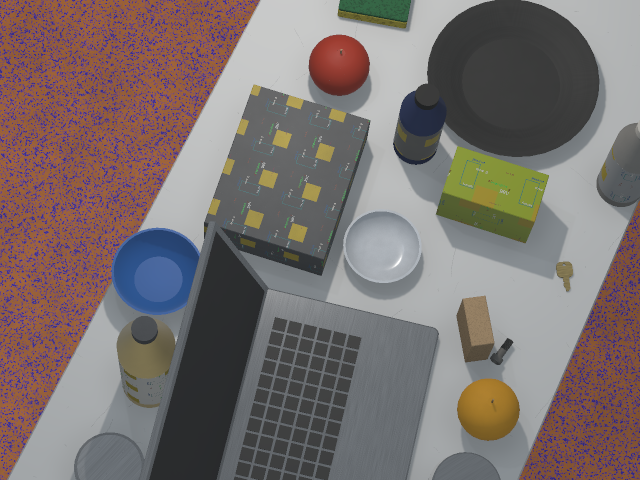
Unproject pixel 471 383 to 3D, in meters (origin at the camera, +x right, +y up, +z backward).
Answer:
(0.185, -0.176, -2.444)

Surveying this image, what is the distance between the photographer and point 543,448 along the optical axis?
10.409 feet

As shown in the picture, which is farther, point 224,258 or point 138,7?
point 138,7

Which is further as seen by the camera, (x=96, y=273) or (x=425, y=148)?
(x=96, y=273)

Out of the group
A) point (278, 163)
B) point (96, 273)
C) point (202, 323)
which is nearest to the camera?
point (202, 323)

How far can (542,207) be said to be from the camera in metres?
2.574

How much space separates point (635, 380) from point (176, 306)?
3.341ft

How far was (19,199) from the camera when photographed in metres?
3.272

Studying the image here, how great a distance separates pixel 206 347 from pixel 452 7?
0.628m

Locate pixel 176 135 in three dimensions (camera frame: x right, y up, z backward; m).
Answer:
(-0.239, 0.174, -3.325)

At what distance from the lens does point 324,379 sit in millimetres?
2467

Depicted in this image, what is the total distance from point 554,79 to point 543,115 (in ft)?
0.179

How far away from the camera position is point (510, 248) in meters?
2.553

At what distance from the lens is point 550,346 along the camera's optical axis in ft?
8.236

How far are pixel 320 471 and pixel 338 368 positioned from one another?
0.436ft

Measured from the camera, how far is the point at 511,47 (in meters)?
2.646

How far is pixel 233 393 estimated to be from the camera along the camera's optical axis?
7.978ft
